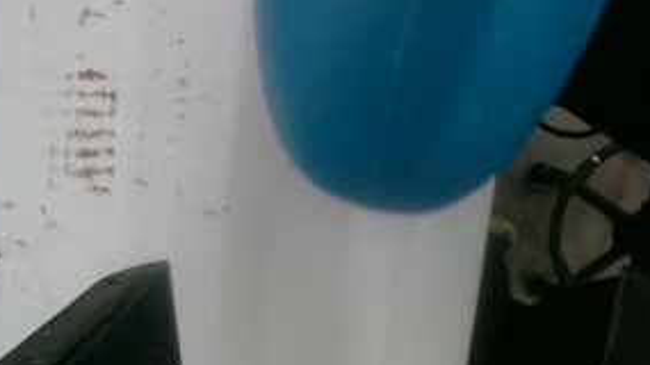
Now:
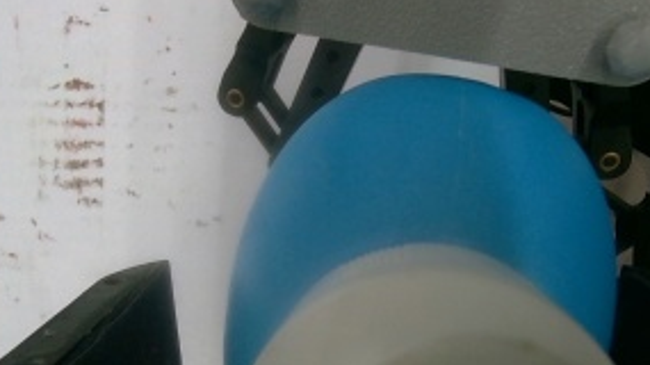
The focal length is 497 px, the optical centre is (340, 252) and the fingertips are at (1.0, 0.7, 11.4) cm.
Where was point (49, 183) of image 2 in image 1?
[59, 172]
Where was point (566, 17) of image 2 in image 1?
out of view
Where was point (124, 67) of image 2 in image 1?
[137, 58]
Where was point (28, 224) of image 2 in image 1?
[37, 212]
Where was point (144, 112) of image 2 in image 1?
[156, 103]
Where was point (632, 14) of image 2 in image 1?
out of view
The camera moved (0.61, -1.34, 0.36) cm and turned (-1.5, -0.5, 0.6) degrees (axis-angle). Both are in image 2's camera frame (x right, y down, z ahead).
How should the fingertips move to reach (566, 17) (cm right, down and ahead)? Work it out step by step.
Match in image 1: out of view, so can't triangulate
Estimated depth: about 10.1 cm
Right of the camera = (x - centre x) * depth / focal length = (566 - 340) * 10.1 / 497 = 4.6 cm
Down from the camera = (y - centre y) * depth / focal length = (17 - 252) * 10.1 / 497 = -4.8 cm
Offset = (right, down, depth) - fingertips = (4.6, -4.8, 10.1) - (1.0, 0.7, 11.4) = (3.6, -5.5, -1.3) cm
Between the fingers? no
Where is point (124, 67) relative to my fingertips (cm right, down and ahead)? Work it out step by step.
Match in image 1: (137, 58)
Lens distortion: small
Corrected for the turn = (137, 58) rotated by (1.5, 0.5, -0.6) degrees = (138, 46)
Disparity in y = 46 - 67 = -21 px
Pixels from centre = 46 - 252 = -206 px
Depth = (focal length * move down - pixels from centre * move ahead) / disparity = (497 * (-1.34) - (-206) * 0.36) / (-21) = (-665.98 - (-74.16)) / (-21) = -591.82 / (-21) = 28.2 cm
Right of the camera: about -12.4 cm
Down from the camera: about -10.6 cm
Offset = (right, down, depth) - fingertips = (-12.4, -10.6, 28.2) - (1.0, 0.7, 11.4) = (-13.4, -11.3, 16.8) cm
Between the fingers? no
